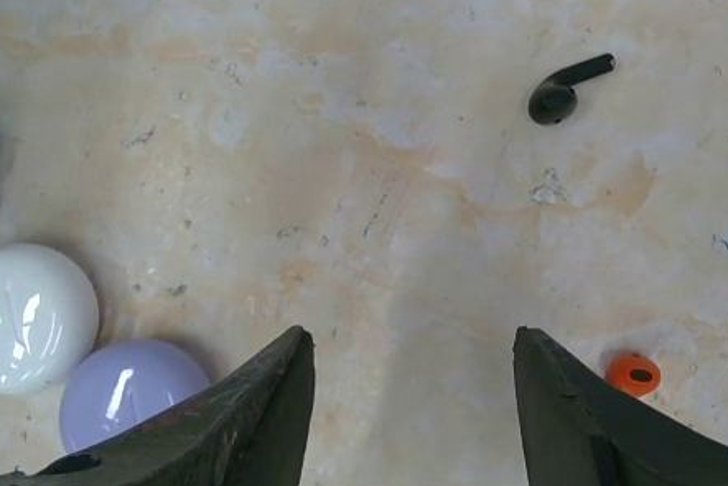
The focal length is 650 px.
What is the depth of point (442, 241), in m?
0.212
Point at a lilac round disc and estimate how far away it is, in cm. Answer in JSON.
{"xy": [129, 379], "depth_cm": 19.9}
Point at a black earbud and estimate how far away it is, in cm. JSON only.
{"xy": [554, 99], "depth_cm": 19.9}
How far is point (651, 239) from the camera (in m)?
0.206
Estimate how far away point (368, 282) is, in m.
0.213
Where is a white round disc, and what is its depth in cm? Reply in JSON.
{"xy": [18, 312], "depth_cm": 20.2}
